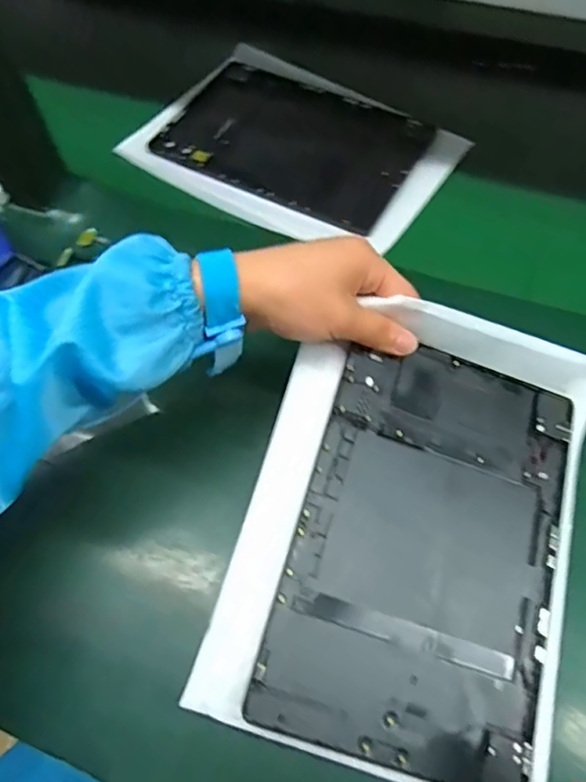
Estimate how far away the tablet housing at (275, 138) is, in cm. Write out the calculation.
Endpoints: (188, 104), (403, 182)
Actual span ≈ 22.0 cm
Apparent span = √((403 − 188)² + (182 − 104)²) = 229 px
Focal length ≈ 560 px
Distance from the camera = focal length × actual span / apparent span = 560 × 22.0 / 229 = 53.8 cm
